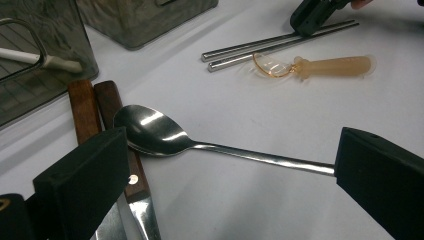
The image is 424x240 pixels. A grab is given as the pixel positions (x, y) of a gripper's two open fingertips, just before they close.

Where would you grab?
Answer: [[326, 52], [336, 87]]

